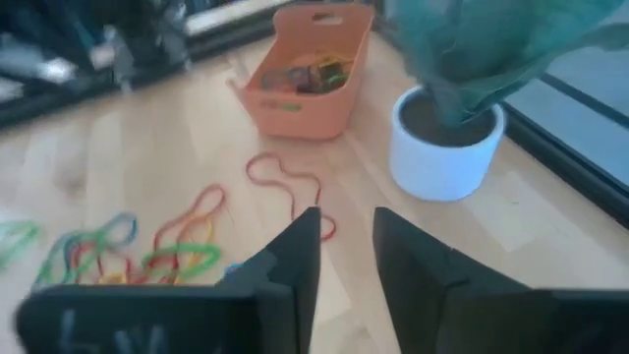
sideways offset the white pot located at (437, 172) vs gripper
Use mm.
102 mm to the right.

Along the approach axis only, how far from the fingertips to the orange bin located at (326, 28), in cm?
42.0 cm.

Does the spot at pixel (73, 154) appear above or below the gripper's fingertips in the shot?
Above.

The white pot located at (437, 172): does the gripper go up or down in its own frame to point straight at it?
Down.

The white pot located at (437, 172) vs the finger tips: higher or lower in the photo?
Higher.

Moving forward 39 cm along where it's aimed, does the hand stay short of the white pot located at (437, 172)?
No.

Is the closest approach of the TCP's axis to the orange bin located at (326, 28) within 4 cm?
No.

